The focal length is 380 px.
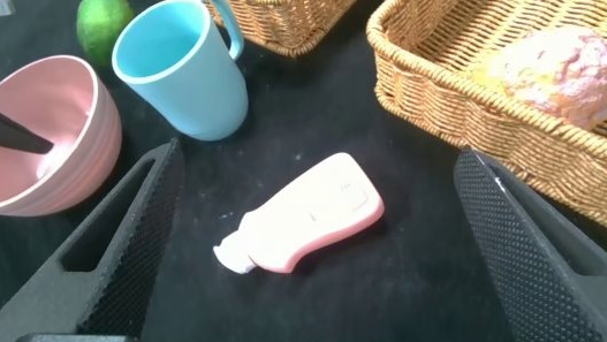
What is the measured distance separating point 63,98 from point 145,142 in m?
0.096

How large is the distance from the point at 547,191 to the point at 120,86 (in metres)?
0.402

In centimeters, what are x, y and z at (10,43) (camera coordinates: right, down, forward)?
(-41.0, -17.9, 50.7)

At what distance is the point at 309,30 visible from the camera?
1.123ft

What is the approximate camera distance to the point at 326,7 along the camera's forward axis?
339 mm

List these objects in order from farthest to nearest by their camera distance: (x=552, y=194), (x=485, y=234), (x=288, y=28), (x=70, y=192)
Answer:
(x=288, y=28), (x=70, y=192), (x=552, y=194), (x=485, y=234)

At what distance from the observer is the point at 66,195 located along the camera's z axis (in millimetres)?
288

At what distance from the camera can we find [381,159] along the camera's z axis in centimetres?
28.0

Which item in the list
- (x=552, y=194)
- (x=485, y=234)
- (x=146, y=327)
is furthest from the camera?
(x=146, y=327)

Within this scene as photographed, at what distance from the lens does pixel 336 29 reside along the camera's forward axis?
0.354 metres

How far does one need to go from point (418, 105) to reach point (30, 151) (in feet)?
1.110

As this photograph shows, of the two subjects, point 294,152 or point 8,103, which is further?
point 8,103

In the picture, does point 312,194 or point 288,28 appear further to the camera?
point 288,28

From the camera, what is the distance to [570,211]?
0.230 m

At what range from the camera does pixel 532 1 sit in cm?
30.2

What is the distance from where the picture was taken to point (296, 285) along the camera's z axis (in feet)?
0.826

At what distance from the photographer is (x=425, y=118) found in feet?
0.887

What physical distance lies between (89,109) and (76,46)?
0.524 feet

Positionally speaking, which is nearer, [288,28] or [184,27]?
[184,27]

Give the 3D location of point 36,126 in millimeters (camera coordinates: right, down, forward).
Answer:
(-266, -45, 361)

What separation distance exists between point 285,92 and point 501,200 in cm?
26.1

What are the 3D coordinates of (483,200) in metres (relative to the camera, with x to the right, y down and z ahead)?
(0.049, 0.008, 0.104)

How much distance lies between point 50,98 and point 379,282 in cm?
34.9
